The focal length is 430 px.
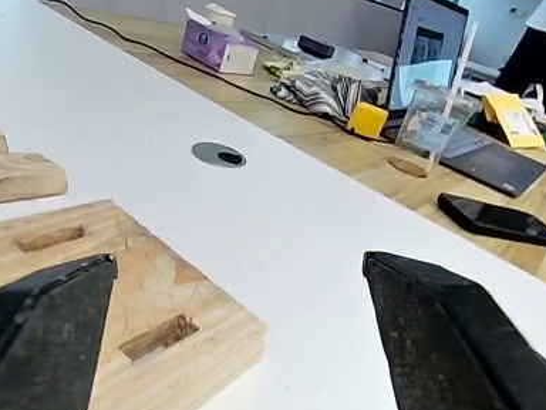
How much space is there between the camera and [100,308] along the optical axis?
0.088 metres

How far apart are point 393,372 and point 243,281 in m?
0.205

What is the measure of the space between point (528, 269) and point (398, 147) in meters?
0.262

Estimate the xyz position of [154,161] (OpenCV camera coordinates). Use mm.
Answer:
(-113, -41, 406)

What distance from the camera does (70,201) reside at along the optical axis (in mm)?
308

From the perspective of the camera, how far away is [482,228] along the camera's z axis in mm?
519

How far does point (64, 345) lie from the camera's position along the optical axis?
0.072m

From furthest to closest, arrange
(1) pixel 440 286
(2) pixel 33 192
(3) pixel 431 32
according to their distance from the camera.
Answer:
(3) pixel 431 32, (2) pixel 33 192, (1) pixel 440 286

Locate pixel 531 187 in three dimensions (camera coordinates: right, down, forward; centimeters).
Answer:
(43.0, -2.6, 77.6)

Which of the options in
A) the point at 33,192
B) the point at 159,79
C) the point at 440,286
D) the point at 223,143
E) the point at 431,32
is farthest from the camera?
the point at 431,32

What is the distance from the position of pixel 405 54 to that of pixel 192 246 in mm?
661

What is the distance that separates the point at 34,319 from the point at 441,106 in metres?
0.655

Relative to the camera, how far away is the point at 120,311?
0.187m

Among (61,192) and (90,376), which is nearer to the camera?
(90,376)

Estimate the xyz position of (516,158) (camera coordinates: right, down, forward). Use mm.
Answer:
(479, -87, 918)

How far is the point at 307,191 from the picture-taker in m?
0.450

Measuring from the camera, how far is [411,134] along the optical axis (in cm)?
65.9

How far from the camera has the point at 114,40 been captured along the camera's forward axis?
2.747ft

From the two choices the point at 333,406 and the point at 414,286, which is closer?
the point at 414,286

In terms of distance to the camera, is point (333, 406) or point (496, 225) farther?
point (496, 225)

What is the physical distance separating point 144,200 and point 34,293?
282 millimetres

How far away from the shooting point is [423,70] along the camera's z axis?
894 millimetres

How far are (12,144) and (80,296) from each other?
1.101 feet
